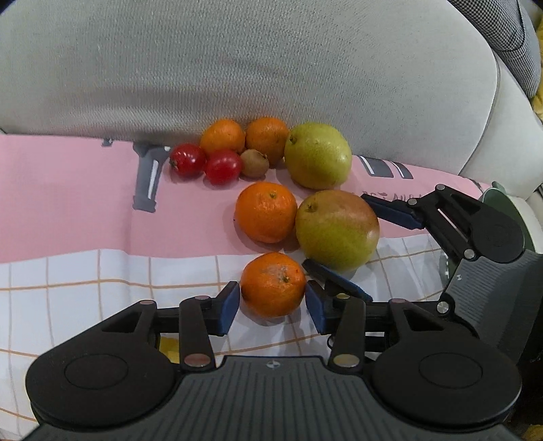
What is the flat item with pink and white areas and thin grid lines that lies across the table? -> It is a tablecloth.
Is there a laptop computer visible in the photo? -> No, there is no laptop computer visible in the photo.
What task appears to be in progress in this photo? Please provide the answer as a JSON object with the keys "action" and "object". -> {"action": "grasp", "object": "round orange fruit"}
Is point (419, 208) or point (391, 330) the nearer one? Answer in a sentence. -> The closer one is point (391, 330).
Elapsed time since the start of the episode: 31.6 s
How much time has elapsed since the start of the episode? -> The elapsed time is 31.6 s.
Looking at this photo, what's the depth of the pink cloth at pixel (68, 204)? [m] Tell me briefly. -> Around 0.151 m.
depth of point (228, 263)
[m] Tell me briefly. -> About 0.181 m.
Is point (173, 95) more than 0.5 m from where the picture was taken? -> No.
